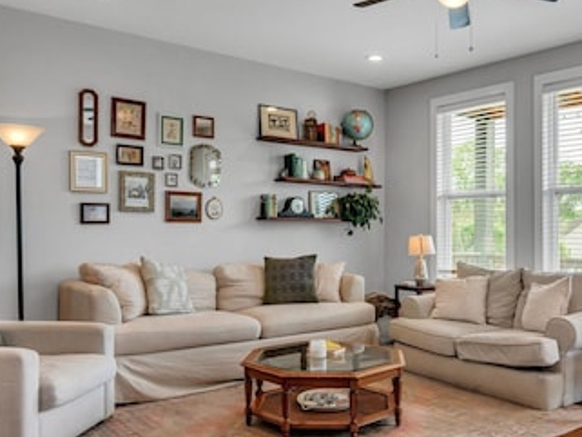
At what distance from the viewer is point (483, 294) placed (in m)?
4.63

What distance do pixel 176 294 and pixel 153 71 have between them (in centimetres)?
186

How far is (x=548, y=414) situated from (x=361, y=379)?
1315mm

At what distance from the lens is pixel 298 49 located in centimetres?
534

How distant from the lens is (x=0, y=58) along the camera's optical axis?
185 inches

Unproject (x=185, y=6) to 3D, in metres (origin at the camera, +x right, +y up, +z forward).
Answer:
(-0.70, 1.47, 4.45)

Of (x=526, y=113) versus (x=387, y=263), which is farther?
(x=387, y=263)

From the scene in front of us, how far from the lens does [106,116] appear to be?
5129 millimetres

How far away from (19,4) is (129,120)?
1069 millimetres

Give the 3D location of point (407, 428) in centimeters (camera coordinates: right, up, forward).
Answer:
(67, -120, 341)

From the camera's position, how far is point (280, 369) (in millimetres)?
3374

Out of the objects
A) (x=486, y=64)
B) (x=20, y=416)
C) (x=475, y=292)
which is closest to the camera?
(x=20, y=416)

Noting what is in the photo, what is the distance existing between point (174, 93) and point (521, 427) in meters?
3.82

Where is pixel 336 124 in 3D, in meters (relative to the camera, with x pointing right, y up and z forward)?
(0.49, 0.97, 6.34)

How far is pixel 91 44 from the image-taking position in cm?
506

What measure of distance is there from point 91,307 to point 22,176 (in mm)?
1148

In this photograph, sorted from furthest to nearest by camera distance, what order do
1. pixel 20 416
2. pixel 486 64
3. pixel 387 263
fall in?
pixel 387 263, pixel 486 64, pixel 20 416

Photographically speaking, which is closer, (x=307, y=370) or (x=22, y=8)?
(x=307, y=370)

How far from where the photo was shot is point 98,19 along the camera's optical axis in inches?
192

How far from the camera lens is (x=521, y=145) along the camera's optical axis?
517cm

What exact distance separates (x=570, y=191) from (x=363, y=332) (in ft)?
6.95

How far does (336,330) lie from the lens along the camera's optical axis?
16.8 ft

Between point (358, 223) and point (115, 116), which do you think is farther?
point (358, 223)
